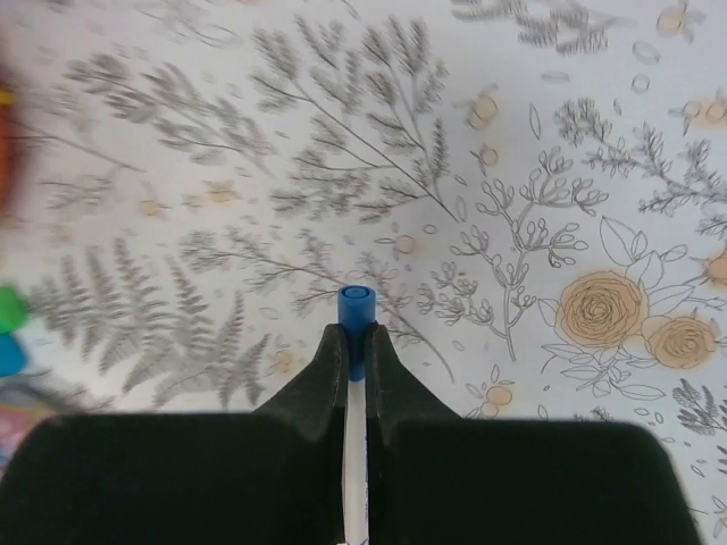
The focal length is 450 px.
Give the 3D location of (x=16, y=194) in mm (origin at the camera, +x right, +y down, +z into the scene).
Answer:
(-192, -46, 243)

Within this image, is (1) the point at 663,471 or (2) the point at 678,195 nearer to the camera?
(1) the point at 663,471

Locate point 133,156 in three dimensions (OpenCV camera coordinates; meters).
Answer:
(-0.117, -0.061, 0.224)

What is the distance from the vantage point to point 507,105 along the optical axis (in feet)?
0.62

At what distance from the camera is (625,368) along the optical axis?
0.22 m

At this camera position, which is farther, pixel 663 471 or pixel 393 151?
pixel 393 151

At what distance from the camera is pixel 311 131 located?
20.6cm

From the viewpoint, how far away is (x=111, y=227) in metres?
0.24

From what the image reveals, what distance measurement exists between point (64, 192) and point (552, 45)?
24.9 centimetres

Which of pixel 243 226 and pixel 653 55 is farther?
pixel 243 226

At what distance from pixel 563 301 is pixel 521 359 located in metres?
0.04

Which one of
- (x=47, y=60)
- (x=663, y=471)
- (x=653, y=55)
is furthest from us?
(x=47, y=60)

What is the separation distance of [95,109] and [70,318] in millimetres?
124

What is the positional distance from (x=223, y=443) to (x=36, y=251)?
28.4cm

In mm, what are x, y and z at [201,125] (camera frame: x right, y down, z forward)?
(-78, -73, 214)

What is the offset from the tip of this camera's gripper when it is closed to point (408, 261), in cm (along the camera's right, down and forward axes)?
(2.3, -2.7, 6.9)

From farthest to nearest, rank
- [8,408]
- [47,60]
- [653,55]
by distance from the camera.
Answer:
[8,408] → [47,60] → [653,55]

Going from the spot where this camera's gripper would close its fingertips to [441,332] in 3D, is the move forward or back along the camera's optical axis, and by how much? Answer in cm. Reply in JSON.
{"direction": "forward", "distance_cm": 7.8}

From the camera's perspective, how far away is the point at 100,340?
0.871 ft

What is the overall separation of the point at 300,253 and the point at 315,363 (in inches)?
4.97

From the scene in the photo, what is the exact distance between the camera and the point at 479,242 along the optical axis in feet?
0.69

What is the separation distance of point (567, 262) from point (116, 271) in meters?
0.24

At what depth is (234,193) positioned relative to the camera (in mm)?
222

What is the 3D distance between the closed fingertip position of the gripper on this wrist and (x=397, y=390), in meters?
0.06

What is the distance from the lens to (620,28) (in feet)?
0.57

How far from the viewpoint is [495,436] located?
1.28 inches

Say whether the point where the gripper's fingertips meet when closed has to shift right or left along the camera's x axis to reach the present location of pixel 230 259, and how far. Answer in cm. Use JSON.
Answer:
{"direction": "left", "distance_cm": 6.9}
